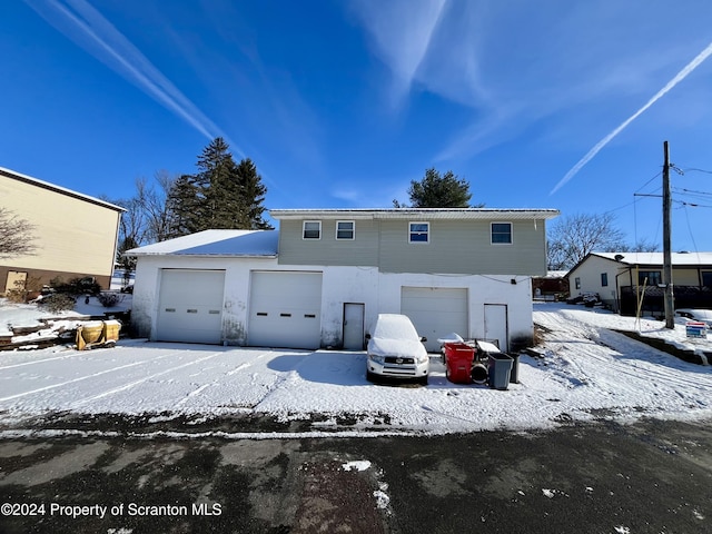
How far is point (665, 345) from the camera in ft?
34.1

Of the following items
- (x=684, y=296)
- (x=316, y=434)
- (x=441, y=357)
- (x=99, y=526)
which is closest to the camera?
(x=99, y=526)

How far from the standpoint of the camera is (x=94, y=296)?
15.8 meters

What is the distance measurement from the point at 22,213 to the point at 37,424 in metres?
19.7

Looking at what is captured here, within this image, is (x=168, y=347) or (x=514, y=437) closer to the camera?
(x=514, y=437)

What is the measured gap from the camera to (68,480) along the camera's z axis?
3566mm

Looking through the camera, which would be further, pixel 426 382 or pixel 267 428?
pixel 426 382

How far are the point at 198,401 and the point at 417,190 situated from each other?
24.0 meters

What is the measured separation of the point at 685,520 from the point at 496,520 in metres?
1.98

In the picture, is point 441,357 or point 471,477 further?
point 441,357

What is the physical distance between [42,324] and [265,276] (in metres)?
7.47

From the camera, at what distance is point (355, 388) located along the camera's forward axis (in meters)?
7.23

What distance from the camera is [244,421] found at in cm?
543

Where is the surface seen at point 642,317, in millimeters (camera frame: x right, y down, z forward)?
(16124, 2849, 17094)

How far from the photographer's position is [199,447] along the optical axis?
443 centimetres

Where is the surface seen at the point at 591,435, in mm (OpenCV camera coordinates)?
(4031, 2888, 5203)

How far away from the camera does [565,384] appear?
8102 mm

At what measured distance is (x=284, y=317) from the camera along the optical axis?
499 inches

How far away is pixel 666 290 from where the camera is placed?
12.6 m

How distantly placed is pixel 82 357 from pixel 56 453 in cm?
683

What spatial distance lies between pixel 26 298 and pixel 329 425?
1712 centimetres

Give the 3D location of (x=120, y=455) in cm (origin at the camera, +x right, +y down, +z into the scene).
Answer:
(-321, 258, 415)

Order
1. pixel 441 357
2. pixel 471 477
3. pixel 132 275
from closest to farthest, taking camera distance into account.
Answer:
pixel 471 477 → pixel 441 357 → pixel 132 275
